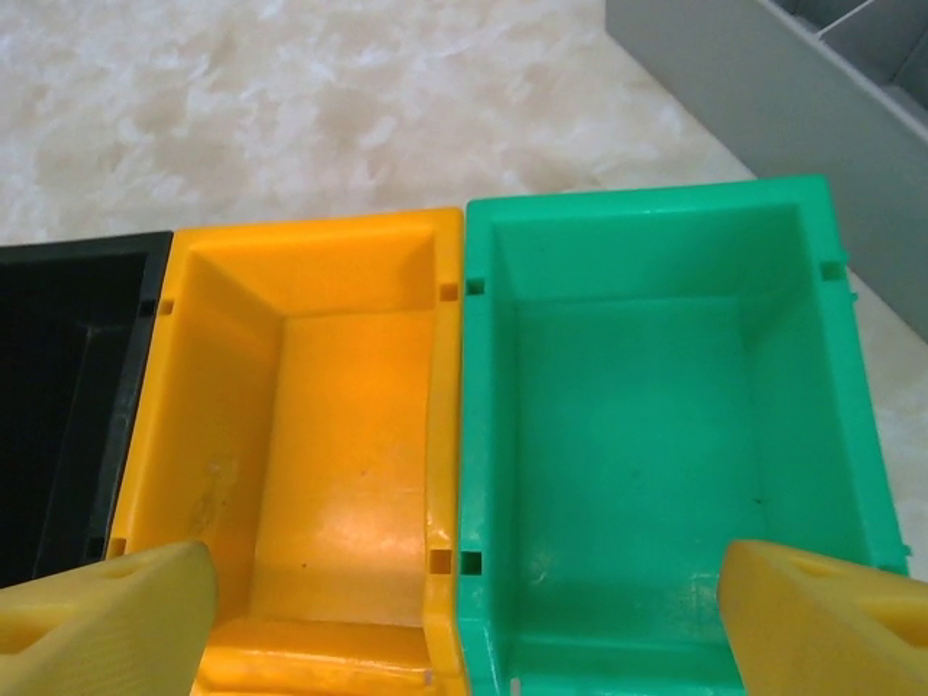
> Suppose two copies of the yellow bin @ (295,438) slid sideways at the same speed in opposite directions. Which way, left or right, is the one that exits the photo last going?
Right
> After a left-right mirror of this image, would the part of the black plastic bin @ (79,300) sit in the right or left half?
Right
